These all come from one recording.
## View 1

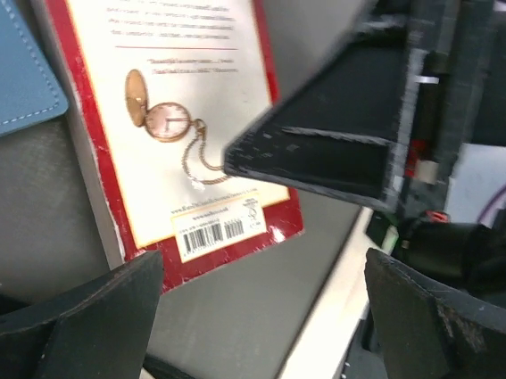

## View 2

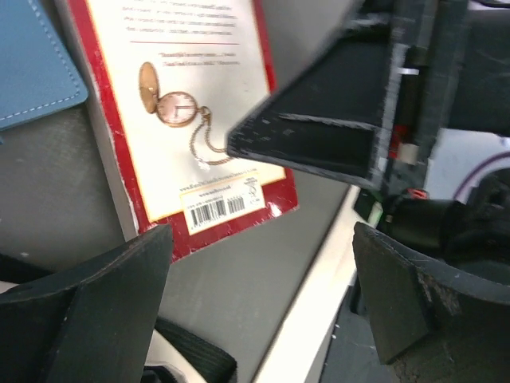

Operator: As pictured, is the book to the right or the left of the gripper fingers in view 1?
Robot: left
